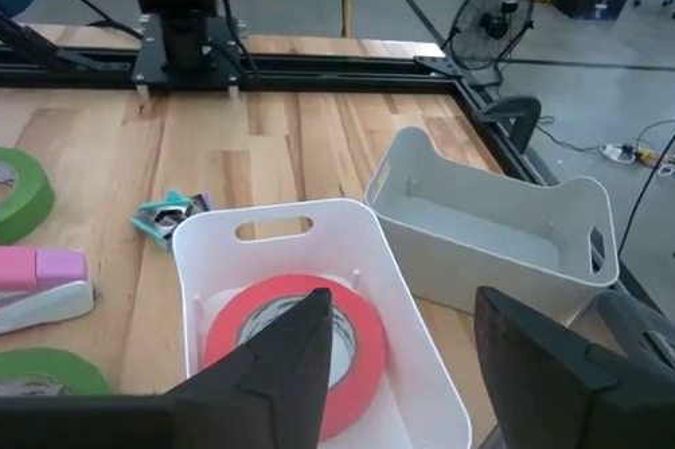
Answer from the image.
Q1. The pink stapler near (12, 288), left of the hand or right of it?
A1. left

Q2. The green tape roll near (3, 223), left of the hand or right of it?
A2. left

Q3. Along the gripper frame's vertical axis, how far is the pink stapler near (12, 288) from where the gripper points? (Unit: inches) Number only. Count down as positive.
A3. 3.0

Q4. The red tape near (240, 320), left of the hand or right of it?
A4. left

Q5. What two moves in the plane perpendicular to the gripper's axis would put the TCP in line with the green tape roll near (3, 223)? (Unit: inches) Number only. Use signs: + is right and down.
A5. (-11.7, 2.3)

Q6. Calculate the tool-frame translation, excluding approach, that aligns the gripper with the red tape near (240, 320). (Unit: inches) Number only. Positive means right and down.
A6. (-3.9, 4.2)

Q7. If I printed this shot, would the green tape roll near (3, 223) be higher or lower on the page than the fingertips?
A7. higher

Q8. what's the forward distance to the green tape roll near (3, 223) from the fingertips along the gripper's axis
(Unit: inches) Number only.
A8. 8.8

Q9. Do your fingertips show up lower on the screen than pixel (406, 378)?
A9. no

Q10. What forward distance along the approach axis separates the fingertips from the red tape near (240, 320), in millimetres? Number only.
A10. 163

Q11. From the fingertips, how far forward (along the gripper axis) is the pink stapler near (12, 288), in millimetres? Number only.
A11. 149

